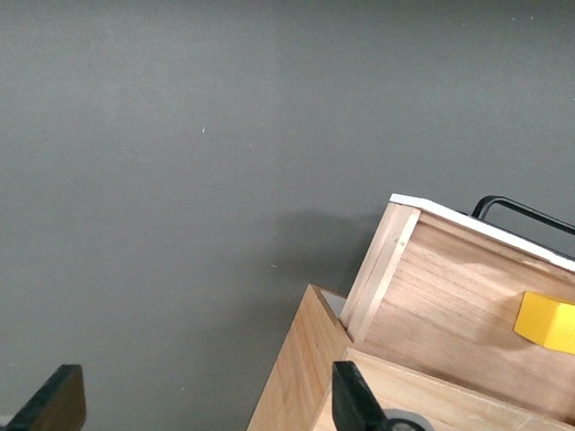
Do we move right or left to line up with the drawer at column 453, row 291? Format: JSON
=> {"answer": "right"}
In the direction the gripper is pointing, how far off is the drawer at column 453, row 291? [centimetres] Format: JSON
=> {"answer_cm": 30}
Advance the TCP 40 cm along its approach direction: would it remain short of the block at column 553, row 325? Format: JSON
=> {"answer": false}
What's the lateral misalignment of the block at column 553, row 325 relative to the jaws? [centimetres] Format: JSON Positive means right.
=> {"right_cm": 32}
